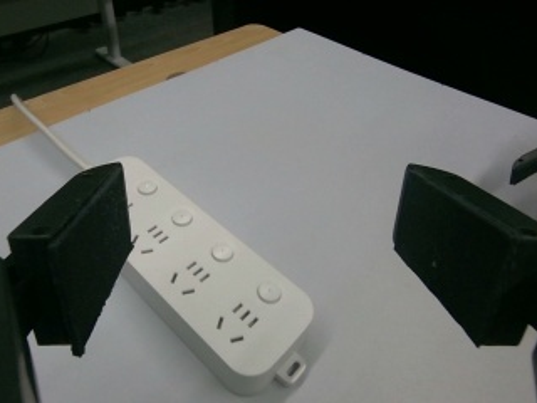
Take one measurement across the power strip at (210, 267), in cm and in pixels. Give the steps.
Actual size ≈ 7.3 cm
Edge pixels: (166, 323), (236, 236)
Size in pixels = √((236 - 166)² + (323 - 236)²) = 112 px
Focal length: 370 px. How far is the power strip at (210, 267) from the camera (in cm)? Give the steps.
Depth = focal length · actual size / size in pixels = 370 · 7.3 / 112 = 24.1 cm
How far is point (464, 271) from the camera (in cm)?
8.2
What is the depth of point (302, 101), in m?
0.46
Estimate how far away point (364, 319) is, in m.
0.26
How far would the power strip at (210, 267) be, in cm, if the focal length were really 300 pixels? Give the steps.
Depth = focal length · actual size / size in pixels = 300 · 7.3 / 112 = 19.6 cm
